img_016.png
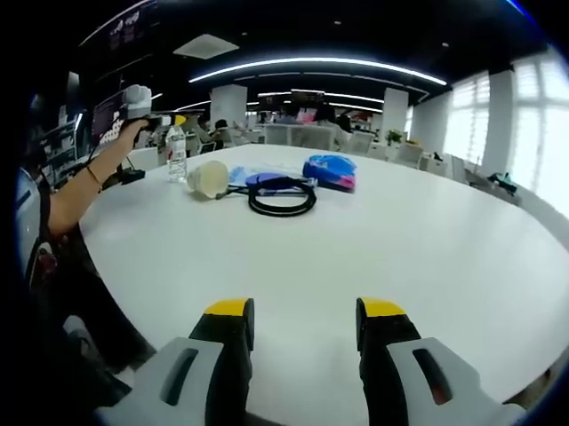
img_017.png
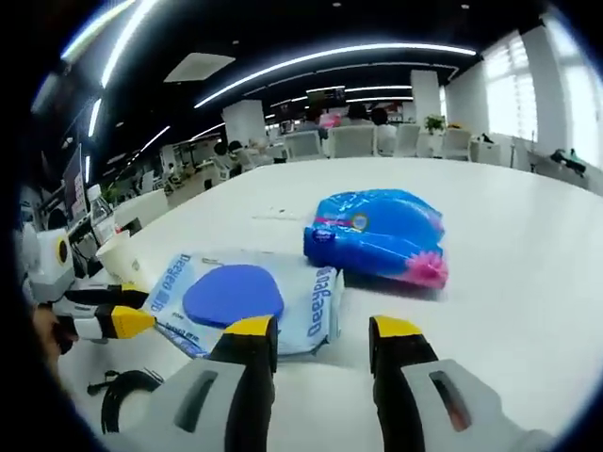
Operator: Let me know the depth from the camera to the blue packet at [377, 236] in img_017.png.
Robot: 17.4 cm.
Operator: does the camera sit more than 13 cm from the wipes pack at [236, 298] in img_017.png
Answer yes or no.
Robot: Yes.
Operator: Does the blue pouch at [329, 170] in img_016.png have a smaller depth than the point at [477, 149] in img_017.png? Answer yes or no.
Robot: Yes.
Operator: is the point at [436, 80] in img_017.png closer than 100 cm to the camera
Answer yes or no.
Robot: No.
